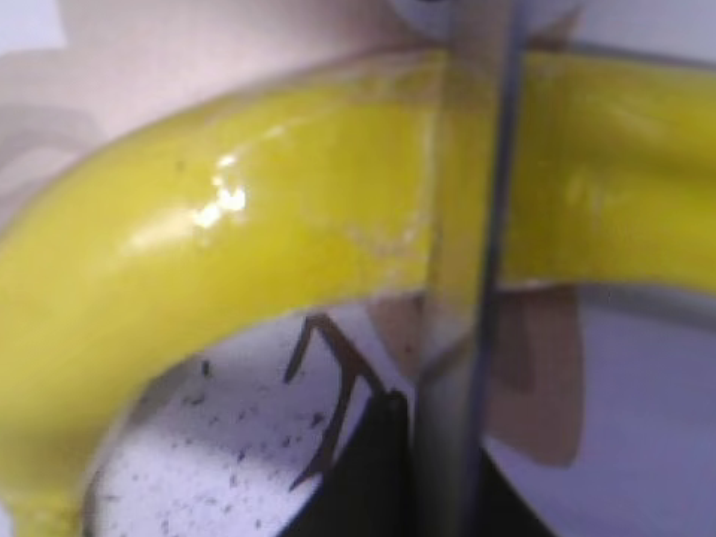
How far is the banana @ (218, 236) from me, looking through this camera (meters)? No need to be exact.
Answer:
approx. 0.11 meters
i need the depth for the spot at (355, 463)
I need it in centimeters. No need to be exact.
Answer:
approx. 9 centimeters
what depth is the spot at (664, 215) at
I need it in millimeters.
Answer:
approx. 104 millimeters
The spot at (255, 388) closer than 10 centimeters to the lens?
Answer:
no
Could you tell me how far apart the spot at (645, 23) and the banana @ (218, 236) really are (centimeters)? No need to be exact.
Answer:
approx. 8 centimeters
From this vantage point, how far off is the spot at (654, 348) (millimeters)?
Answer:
approx. 140 millimeters
